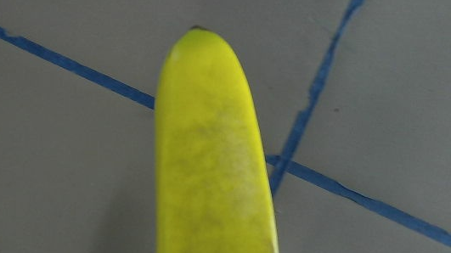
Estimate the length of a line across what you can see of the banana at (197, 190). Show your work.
Real span ≈ 4.5 cm
Opposite edges: (156, 192), (268, 188)
Apparent span = √((268 - 156)² + (192 - 188)²) = 112 px
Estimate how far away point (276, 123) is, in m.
0.323
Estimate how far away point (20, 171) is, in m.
0.350
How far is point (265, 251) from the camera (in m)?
0.144
